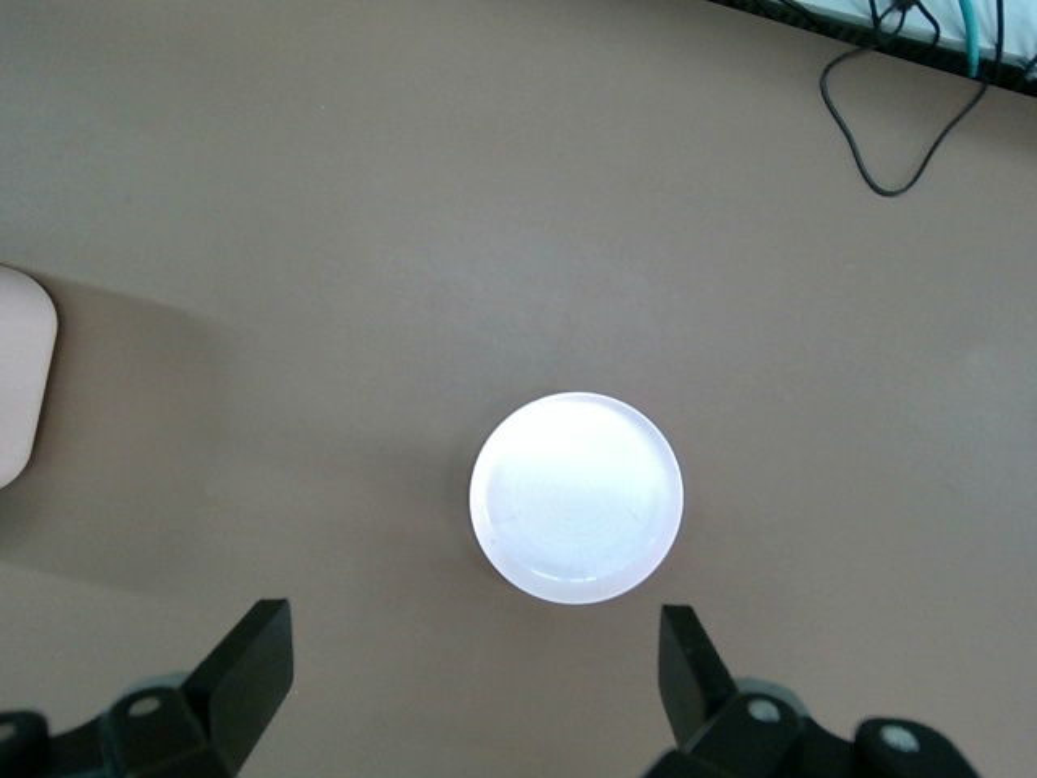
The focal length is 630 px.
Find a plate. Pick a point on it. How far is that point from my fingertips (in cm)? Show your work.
Where the fingertips would meet: at (481, 620), depth ~ 16.4 cm
Plate: at (577, 490), depth ~ 55.1 cm
Forward = object depth - fingertip depth = 55.1 - 16.4 = 38.7 cm
Right of the fingertips ~ 5.9 cm
Down from the fingertips ~ 2.7 cm
Total distance = sqrt(forward**2 + right**2 + down**2) = sqrt(38.7**2 + 5.9**2 + 2.7**2) = 39.2 cm
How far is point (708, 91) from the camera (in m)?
0.54
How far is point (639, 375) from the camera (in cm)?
55.4
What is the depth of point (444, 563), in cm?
56.1
